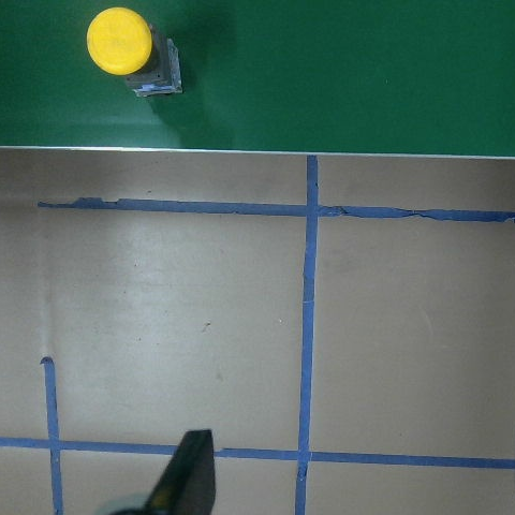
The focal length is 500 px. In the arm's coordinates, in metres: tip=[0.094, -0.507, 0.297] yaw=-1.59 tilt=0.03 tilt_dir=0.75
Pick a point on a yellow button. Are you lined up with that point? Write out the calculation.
Yellow button: at (119, 34)
Where the gripper would land: (345, 290)
Error right in the image ≈ -0.136 m
Error up in the image ≈ 0.182 m
Image right, in the arm's axes = (cos(yaw), sin(yaw)) = (cos(-1.59), sin(-1.59)) = (-0.019, -1.000)
Image up, in the arm's axes = (-sin(yaw), cos(yaw)) = (1.000, -0.019)
Move = error right · image right + error up · image up = -0.136 · (-0.019, -1.000) + 0.182 · (1.000, -0.019) = (0.185, 0.133) m
New position = tip + move = (0.094, -0.507) + (0.185, 0.133) = (0.279, -0.374) m
Length of the move = √(0.185² + 0.133²) = 0.228 m
Lined up (within 0.02 m)? 0.228 ≥ 0.02, so no
